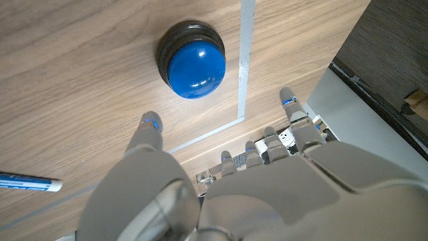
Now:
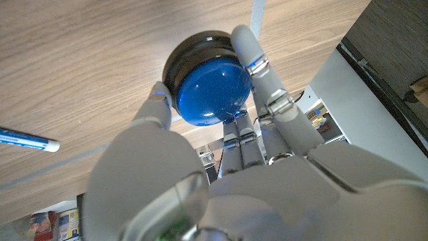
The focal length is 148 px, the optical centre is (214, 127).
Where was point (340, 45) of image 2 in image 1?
[332, 64]
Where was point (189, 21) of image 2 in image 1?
hidden
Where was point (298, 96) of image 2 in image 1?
hidden
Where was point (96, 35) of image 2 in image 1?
[102, 89]
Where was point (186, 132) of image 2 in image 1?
[188, 159]
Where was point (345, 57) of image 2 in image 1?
[337, 74]
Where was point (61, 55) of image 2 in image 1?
[70, 107]
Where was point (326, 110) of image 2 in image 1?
[326, 126]
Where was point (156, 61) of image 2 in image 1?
[156, 104]
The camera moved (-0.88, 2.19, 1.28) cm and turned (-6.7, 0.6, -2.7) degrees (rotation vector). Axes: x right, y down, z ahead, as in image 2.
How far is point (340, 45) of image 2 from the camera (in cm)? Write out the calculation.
Match in image 1: (332, 64)
Lens distortion: small, but non-square pixels can throw off triangulation
Depth ≈ 153.9 cm
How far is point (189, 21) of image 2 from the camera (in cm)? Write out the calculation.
Match in image 1: hidden, so can't triangulate
Depth ≈ 18.4 cm
